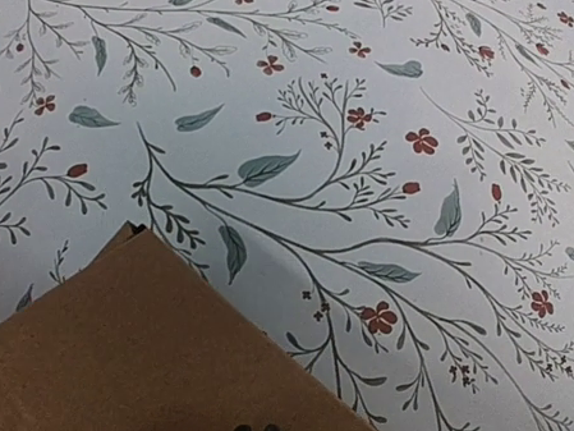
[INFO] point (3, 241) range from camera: 19 cm
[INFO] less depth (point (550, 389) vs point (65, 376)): Point (65, 376)
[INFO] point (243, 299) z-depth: 19 cm
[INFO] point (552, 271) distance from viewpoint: 20 cm
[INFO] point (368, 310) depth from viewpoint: 19 cm
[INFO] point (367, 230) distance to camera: 20 cm
